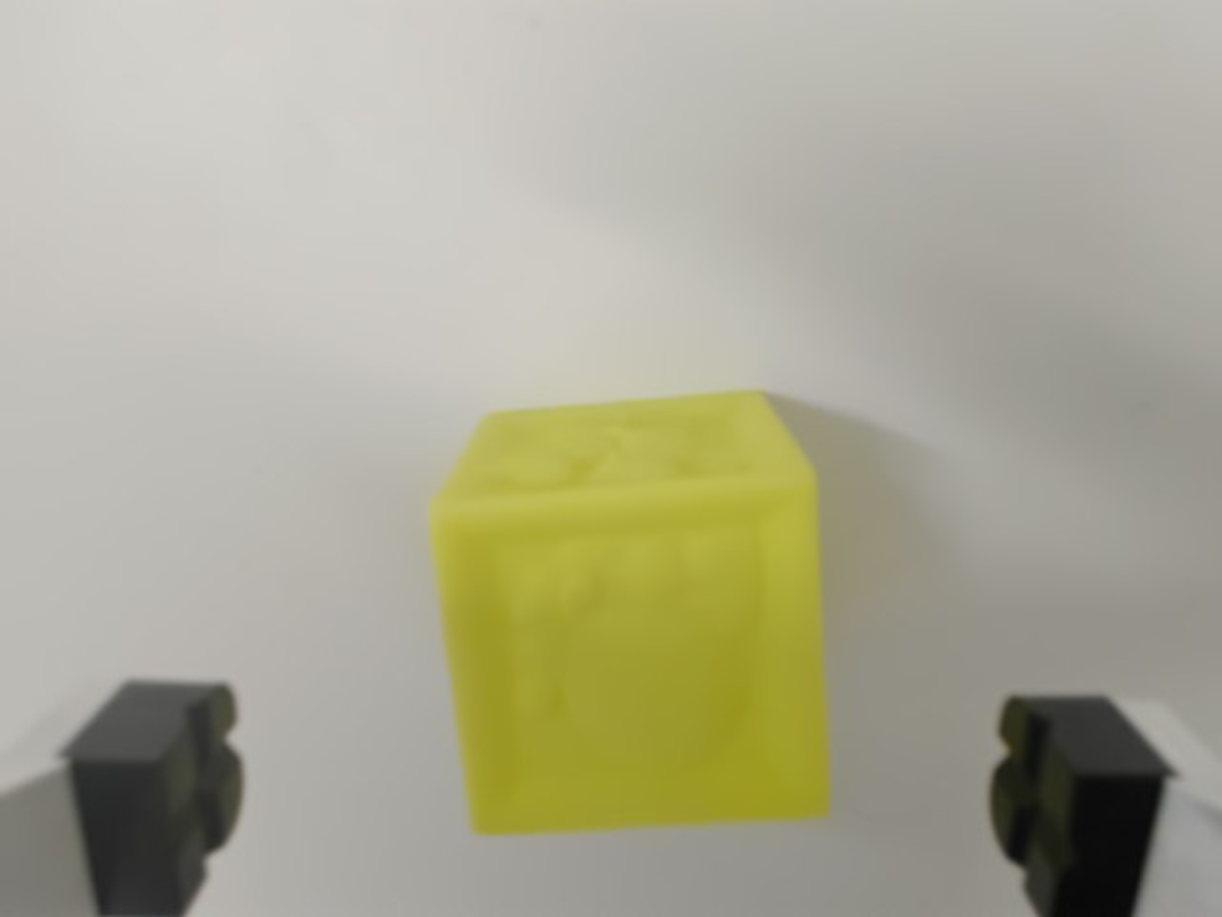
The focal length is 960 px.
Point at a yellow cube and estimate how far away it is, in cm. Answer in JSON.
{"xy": [625, 549], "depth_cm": 13.8}
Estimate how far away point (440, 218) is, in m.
0.171
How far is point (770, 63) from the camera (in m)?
0.164
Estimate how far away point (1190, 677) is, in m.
0.194
